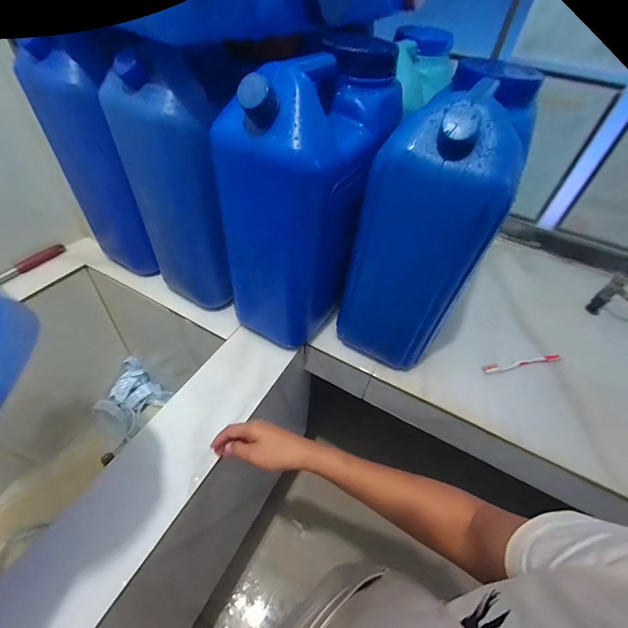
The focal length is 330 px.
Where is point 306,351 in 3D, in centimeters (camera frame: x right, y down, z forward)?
(-1.4, 7.4, 65.3)

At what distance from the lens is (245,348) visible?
617mm

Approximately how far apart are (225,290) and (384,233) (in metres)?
0.31

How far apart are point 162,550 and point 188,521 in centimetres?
7.2

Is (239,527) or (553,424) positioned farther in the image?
(239,527)

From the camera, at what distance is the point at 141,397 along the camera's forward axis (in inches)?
36.72

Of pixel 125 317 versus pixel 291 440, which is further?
pixel 125 317

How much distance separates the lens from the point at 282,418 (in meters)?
0.85

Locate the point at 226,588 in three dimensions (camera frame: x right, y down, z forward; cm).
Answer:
(-27.9, 87.5, 103.9)

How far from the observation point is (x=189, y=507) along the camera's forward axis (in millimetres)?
790

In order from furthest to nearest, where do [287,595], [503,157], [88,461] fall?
1. [287,595]
2. [88,461]
3. [503,157]

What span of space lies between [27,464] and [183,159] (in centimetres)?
83.6

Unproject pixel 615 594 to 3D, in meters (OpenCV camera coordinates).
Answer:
(0.165, 0.154, 0.178)

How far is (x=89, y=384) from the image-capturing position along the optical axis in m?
0.91

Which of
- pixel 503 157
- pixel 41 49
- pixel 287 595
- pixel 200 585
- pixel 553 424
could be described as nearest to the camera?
pixel 503 157

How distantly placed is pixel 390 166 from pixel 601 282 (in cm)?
79.6

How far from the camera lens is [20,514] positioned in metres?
0.75

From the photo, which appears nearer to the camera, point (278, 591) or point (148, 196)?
point (148, 196)

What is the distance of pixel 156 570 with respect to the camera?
0.72 metres

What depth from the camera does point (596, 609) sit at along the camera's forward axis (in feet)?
0.60

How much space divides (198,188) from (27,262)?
1.676 feet

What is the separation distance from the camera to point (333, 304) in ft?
1.96

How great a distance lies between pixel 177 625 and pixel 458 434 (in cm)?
72.9
